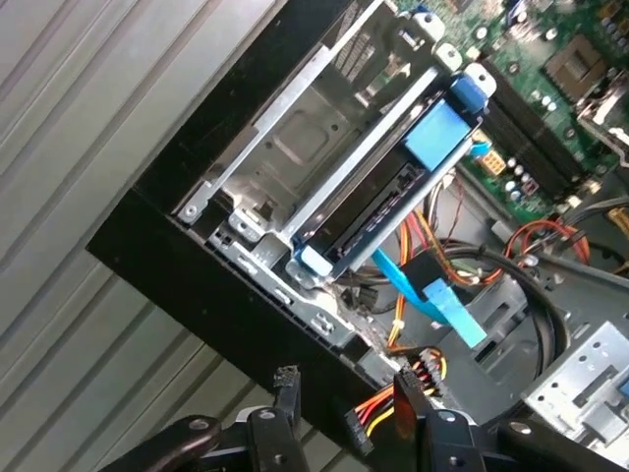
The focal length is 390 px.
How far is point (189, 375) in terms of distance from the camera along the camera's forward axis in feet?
1.19

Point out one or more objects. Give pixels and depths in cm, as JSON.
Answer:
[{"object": "disk", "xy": [388, 210], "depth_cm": 19.2}, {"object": "cage", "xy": [296, 138], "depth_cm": 32.8}, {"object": "loose power connector", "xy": [359, 426], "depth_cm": 17.3}]

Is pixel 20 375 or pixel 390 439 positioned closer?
pixel 390 439

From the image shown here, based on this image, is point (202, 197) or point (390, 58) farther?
point (390, 58)

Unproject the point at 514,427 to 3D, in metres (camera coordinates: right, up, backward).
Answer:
(0.051, -0.048, -0.099)

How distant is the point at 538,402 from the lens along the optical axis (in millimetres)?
206

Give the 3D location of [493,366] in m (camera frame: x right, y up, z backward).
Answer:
(0.161, -0.112, -0.346)

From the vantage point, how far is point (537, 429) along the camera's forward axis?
0.10 m

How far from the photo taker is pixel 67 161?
319 mm

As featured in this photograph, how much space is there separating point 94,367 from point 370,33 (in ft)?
1.17

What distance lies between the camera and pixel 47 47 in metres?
0.30

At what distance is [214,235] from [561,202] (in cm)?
29.8

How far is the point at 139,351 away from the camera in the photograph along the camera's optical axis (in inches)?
13.97

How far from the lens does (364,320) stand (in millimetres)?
307

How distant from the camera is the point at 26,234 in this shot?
32.7cm

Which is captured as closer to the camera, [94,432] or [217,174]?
[217,174]

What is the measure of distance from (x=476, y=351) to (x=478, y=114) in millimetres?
201

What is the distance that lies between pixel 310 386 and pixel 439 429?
0.315 ft
